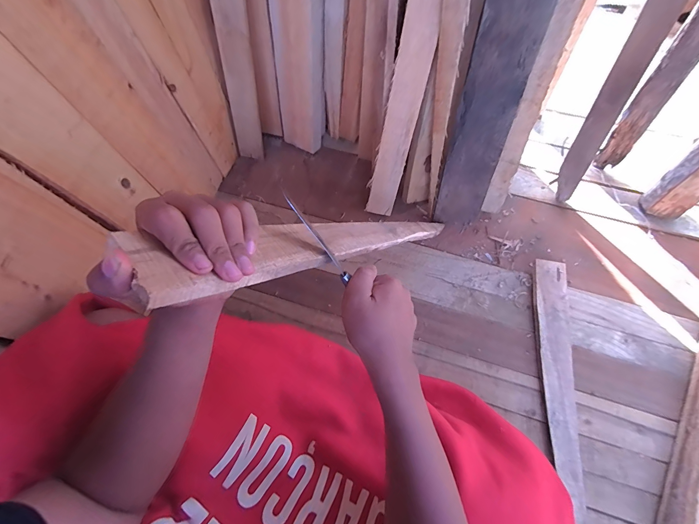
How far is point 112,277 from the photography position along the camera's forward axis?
19.3 cm

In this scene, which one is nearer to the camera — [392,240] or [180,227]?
[180,227]

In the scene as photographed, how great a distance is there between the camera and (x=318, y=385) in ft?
1.631

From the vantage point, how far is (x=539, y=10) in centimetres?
42.8

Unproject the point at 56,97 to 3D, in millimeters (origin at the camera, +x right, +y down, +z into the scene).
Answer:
(-347, -195, 379)

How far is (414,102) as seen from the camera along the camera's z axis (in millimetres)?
552

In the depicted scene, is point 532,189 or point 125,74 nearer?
point 125,74

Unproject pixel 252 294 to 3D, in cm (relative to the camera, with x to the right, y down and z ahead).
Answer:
(-19.5, 6.6, 64.3)

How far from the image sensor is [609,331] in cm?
62.1

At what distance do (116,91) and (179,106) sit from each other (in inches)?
4.95

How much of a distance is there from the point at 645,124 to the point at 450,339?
0.625 metres

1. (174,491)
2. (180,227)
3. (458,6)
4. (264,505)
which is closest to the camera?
(180,227)

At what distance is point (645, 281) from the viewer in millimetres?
679

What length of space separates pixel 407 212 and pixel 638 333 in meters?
0.509

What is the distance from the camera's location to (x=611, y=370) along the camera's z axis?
586 mm

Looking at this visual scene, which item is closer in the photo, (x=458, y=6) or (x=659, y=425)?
(x=458, y=6)

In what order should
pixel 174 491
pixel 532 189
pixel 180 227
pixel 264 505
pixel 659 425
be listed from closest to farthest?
pixel 180 227 < pixel 174 491 < pixel 264 505 < pixel 659 425 < pixel 532 189

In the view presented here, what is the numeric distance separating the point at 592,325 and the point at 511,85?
1.561ft

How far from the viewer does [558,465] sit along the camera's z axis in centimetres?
50.8

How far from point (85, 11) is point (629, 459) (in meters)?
1.017

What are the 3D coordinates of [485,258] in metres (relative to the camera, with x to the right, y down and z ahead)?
(0.292, -0.008, 0.684)

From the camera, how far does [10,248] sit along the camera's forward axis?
0.368 m

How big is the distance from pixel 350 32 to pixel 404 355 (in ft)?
2.021
